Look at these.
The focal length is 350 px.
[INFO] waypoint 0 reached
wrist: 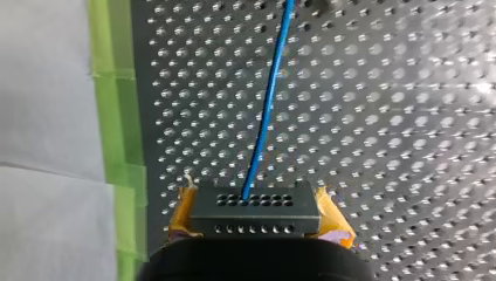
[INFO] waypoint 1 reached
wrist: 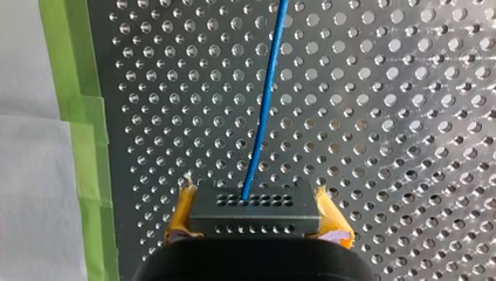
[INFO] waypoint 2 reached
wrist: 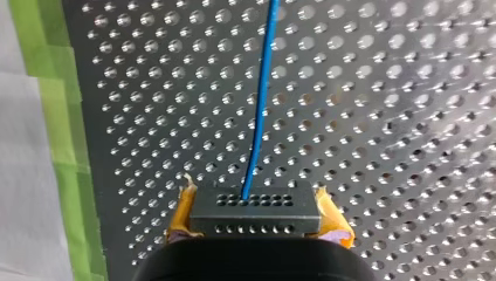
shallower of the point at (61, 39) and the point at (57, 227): the point at (61, 39)
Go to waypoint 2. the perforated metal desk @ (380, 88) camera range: 25 cm
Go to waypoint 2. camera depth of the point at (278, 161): 28 cm
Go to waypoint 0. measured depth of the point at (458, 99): 29 cm
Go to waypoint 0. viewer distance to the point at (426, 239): 33 cm
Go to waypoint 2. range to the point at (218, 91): 28 cm
